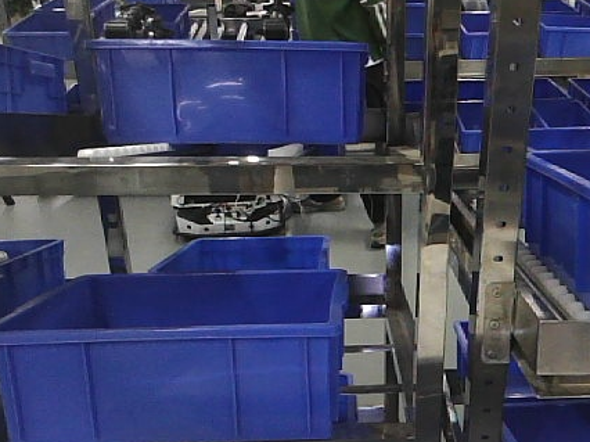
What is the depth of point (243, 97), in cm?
118.3
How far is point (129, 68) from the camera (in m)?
1.179
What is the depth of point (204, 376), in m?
0.927
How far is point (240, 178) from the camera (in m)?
0.813
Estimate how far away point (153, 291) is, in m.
1.240
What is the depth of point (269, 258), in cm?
164.2
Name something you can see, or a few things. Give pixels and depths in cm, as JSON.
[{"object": "blue bin top shelf", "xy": [150, 90], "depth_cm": 119.3}]
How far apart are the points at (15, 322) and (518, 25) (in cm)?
79.2
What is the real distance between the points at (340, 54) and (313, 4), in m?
2.125
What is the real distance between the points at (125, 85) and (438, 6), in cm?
67.9
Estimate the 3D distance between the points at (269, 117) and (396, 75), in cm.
40.0
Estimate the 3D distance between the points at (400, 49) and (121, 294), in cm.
76.2
